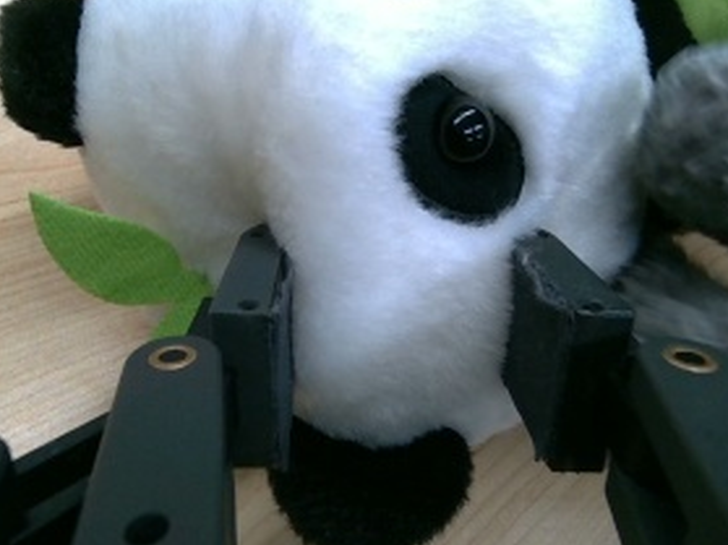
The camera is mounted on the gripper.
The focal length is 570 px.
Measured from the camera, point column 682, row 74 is 0.103 metres away.
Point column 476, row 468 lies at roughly 0.160 metres from the camera.
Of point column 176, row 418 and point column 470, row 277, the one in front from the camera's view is point column 176, row 418.
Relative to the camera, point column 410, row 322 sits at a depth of 0.091 metres.
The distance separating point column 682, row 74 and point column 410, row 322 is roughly 0.067 metres.
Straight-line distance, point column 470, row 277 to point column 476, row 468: 0.088 metres.
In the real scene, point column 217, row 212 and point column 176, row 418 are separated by 0.056 metres, point to point.
